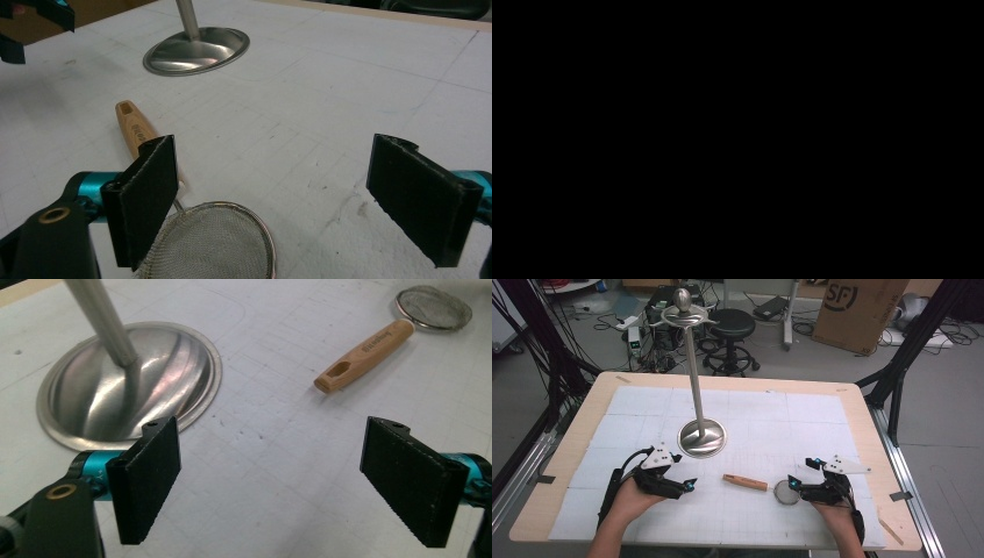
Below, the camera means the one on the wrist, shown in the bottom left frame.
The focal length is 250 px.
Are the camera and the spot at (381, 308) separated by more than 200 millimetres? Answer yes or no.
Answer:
Yes.
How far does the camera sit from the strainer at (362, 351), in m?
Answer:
0.199
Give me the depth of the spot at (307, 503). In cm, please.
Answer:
15.2
